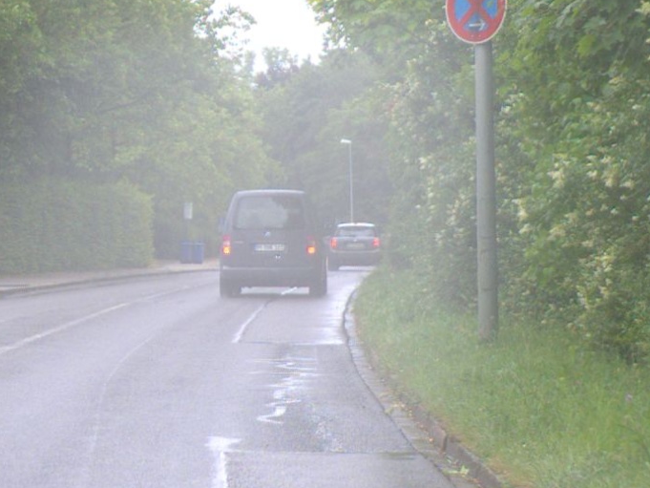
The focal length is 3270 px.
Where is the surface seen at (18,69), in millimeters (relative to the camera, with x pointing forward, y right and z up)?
(72627, -6812, 3861)

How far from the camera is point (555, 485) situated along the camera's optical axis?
15942mm

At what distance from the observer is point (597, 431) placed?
1741 cm

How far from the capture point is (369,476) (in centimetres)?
1799

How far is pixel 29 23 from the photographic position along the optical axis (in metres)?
72.0

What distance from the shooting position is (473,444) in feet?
66.5

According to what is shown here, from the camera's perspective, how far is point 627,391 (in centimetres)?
1911

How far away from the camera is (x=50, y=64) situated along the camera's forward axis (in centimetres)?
7290

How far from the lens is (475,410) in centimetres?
2104

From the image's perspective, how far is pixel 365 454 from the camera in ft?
64.8
